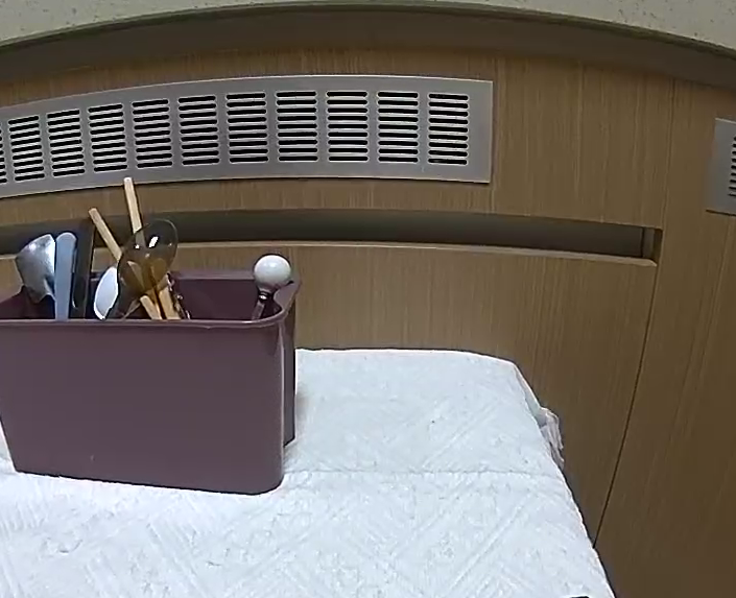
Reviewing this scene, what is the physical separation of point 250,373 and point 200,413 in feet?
0.12

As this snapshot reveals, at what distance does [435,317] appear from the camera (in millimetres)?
517

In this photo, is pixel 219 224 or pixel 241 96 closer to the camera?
pixel 241 96

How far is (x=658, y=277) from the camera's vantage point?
50.2 cm

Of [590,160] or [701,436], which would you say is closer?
[590,160]

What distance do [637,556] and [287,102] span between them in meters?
0.55

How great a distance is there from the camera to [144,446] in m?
0.34

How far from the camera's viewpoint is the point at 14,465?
0.35m

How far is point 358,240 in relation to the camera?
507mm

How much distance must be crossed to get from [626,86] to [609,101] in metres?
0.02

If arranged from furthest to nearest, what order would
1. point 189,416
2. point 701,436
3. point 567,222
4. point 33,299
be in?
point 701,436
point 567,222
point 33,299
point 189,416

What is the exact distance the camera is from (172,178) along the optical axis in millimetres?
479

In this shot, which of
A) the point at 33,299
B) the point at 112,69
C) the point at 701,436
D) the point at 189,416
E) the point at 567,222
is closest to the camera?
the point at 189,416

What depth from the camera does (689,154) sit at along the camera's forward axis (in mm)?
470

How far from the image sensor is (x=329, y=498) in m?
0.34

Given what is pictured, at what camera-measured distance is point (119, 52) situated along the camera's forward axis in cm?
44.6

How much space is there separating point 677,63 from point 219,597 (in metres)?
0.49

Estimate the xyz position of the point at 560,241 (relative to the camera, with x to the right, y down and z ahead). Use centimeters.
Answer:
(15.5, -5.0, 50.4)

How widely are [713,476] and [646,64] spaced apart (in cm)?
39.3

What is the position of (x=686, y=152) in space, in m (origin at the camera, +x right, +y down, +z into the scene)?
(0.259, -0.127, 0.469)

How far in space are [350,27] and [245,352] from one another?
0.27 m

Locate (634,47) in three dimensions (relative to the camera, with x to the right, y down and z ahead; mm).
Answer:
(209, -201, 445)
